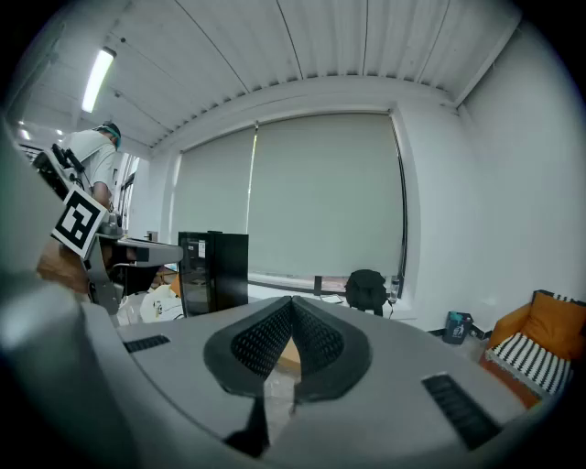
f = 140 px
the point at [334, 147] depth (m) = 1.34
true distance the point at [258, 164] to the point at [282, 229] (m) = 0.84
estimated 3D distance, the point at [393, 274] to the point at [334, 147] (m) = 1.51
